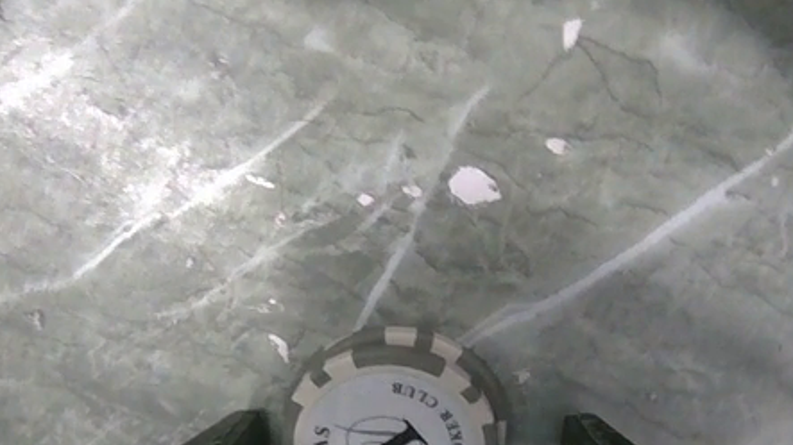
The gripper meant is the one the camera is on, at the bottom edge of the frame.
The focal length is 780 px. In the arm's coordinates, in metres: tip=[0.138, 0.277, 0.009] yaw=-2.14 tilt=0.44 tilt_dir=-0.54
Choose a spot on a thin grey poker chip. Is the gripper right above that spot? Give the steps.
Thin grey poker chip: pixel (394, 415)
Where the gripper would land: (413, 429)
Error right in the image ~ -0.003 m
Error up in the image ~ 0.005 m
Image right, in the arm's axes = (cos(yaw), sin(yaw)) = (cos(-2.14), sin(-2.14)) = (-0.539, -0.842)
Image up, in the arm's axes = (-sin(yaw), cos(yaw)) = (0.842, -0.539)
Move = error right * image right + error up * image up = -0.003 * (-0.539, -0.842) + 0.005 * (0.842, -0.539) = (0.006, 0.000) m
New position = tip + move = (0.138, 0.277) + (0.006, 0.000) = (0.144, 0.277) m
Length of the move = sqrt(0.006**2 + 0.000**2) = 0.006 m
Lined up (within 0.02 m)? 0.006 < 0.02, so yes
